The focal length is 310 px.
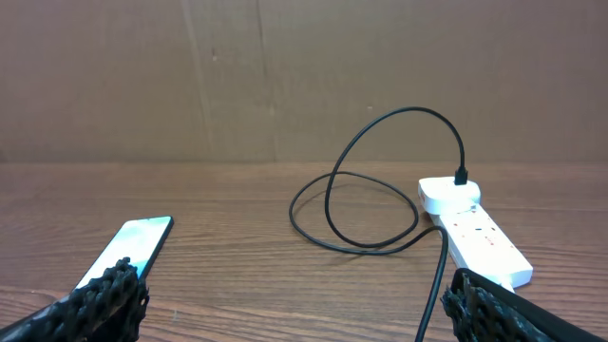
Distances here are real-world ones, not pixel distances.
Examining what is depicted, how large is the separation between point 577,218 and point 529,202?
54 mm

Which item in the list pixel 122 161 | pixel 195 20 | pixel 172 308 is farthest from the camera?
pixel 122 161

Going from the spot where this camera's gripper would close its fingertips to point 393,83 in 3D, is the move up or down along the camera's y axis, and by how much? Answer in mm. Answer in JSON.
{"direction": "up", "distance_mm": 190}

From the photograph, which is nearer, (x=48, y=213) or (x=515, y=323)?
(x=515, y=323)

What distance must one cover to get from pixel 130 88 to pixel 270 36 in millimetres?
334

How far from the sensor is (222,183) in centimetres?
58.6

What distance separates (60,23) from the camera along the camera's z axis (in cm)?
62.8

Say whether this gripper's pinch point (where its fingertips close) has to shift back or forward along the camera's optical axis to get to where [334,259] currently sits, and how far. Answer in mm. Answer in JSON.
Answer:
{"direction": "forward", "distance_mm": 278}

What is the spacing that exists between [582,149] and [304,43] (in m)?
0.527

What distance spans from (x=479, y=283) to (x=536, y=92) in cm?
57.8

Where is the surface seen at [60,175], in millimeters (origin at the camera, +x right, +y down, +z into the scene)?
(-544, 13, 690)

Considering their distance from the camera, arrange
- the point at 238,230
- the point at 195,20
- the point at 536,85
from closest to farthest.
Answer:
the point at 238,230
the point at 536,85
the point at 195,20

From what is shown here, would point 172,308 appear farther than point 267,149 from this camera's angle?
No

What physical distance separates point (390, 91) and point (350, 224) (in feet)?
0.884

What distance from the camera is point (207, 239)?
42.8 centimetres

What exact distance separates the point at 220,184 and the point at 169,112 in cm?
21.8

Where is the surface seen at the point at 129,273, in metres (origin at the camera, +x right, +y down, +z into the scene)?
(-0.047, 0.029, 0.084)

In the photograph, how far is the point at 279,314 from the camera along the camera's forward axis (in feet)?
1.003

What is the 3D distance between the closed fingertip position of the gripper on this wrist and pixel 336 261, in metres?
0.287

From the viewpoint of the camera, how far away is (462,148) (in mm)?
370

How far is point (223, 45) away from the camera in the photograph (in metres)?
0.579

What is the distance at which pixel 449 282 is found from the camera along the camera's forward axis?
1.064 feet

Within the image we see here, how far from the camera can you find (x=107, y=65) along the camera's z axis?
646 mm

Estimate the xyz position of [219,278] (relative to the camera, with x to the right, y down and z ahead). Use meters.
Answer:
(-0.094, 0.127, 0.357)

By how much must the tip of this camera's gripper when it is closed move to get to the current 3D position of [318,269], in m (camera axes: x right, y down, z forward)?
(0.021, 0.081, 0.265)

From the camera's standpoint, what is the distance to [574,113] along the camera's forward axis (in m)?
0.517

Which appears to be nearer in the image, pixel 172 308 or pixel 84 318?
pixel 84 318
